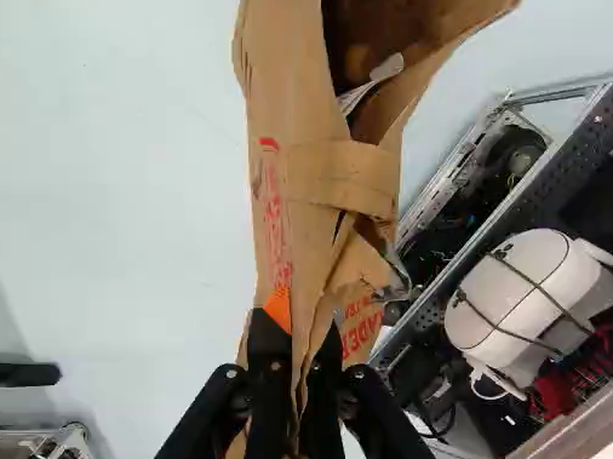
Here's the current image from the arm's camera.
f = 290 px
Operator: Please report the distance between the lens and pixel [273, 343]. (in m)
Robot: 0.120 m from the camera.
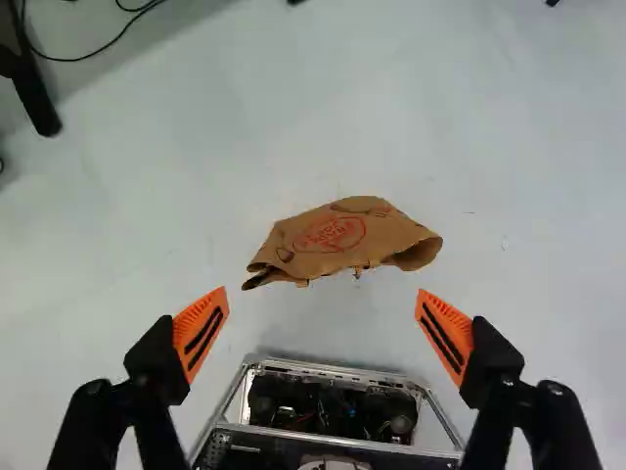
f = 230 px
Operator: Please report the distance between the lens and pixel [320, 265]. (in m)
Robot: 0.443 m from the camera.
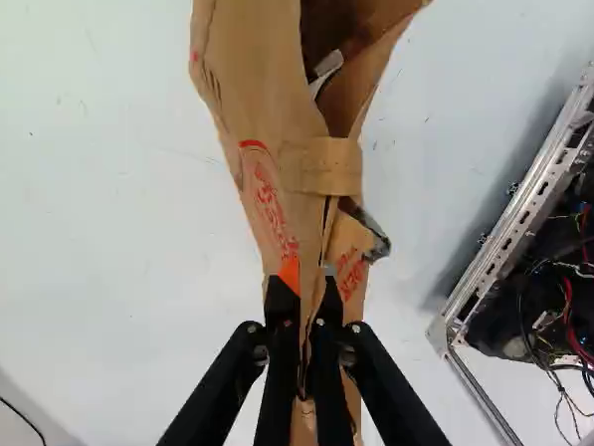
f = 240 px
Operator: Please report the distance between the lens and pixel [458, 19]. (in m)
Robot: 0.337 m from the camera.
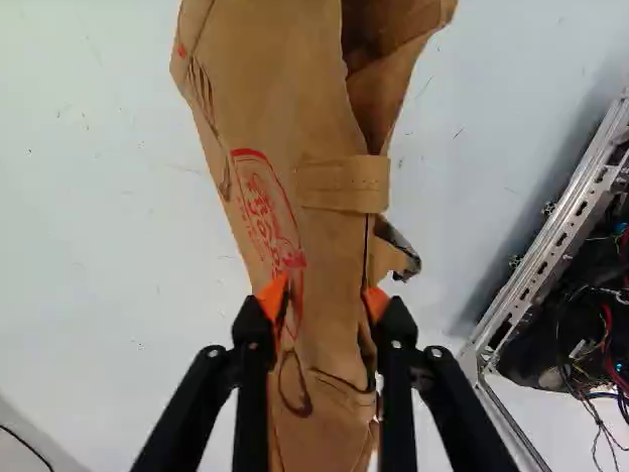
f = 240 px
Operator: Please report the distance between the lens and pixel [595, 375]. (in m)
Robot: 0.334 m from the camera.
